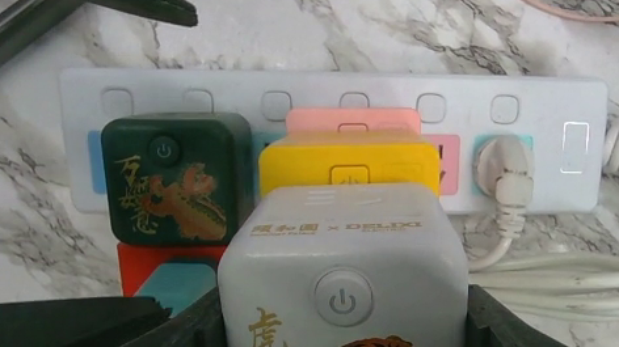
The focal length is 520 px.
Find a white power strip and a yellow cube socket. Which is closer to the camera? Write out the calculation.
White power strip: pixel (558, 113), depth ≈ 28.7 cm
Yellow cube socket: pixel (307, 159), depth ≈ 16.5 cm
Comparison: 16.5 < 28.7
Closer: yellow cube socket
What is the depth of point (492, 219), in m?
0.328
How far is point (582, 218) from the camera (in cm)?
33.4
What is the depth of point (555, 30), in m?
0.320
